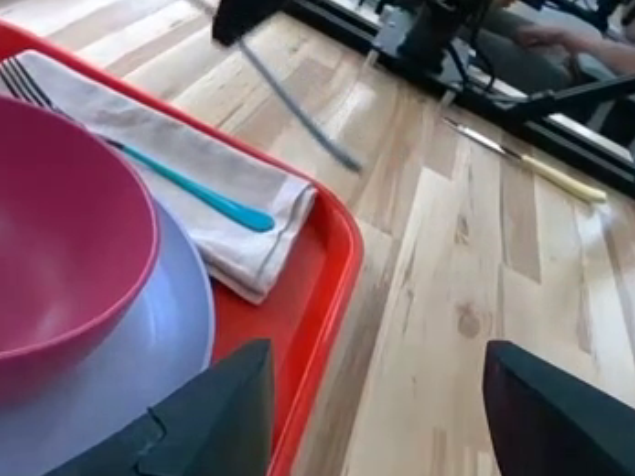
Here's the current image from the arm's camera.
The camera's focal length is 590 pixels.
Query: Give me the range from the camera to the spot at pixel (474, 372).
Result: 0.396 metres
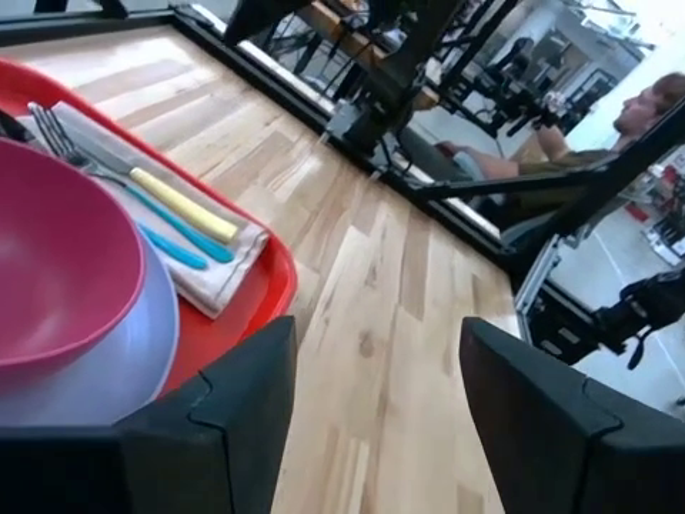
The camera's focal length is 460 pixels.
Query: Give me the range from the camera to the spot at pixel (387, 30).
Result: 1.628 metres
